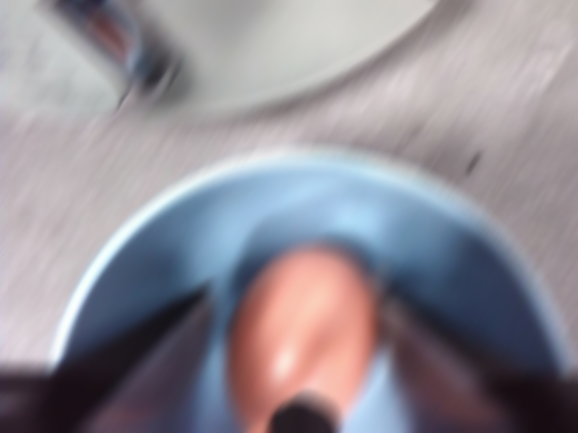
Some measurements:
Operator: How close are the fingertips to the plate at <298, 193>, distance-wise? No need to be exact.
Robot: Approximately 4cm
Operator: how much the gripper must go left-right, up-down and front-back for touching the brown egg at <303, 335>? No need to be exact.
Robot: Right: 0cm; down: 0cm; back: 2cm
